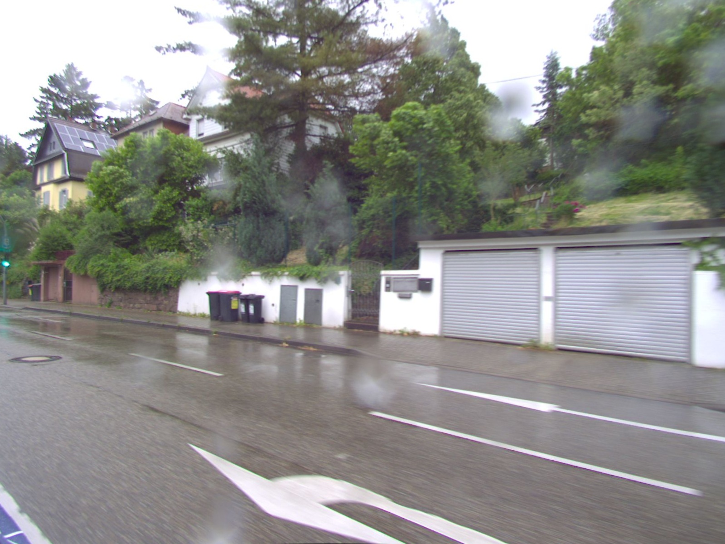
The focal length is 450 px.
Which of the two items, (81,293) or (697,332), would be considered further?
(81,293)

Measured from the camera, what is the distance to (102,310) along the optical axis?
2179 cm

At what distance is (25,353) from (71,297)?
801 inches

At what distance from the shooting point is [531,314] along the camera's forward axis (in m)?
10.3

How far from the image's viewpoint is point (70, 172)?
145ft

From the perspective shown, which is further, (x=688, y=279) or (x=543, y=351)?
(x=543, y=351)

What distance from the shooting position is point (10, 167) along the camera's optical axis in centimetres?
6590

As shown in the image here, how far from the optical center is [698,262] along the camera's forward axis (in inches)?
339

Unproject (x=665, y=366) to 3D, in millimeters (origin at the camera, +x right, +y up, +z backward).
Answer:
(5615, -1701, -8788)

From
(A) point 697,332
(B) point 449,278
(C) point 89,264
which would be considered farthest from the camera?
(C) point 89,264

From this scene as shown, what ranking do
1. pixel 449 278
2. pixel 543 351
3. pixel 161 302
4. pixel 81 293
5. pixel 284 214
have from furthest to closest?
pixel 81 293
pixel 161 302
pixel 284 214
pixel 449 278
pixel 543 351

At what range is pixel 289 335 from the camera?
1225 cm

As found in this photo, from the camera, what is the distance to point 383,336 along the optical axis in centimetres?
1240

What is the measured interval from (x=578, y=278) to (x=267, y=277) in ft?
31.0

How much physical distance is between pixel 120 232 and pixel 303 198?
15.1 m

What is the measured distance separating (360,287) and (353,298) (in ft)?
2.35

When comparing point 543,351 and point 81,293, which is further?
point 81,293

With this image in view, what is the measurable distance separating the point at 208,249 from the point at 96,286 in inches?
348

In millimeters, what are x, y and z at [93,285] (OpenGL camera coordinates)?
(-14250, -679, -23056)

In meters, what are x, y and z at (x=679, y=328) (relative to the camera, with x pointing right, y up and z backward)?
(5.81, -1.00, -8.70)

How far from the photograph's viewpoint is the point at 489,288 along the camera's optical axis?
10888mm

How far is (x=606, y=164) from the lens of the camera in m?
24.8

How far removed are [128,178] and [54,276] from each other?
857 centimetres
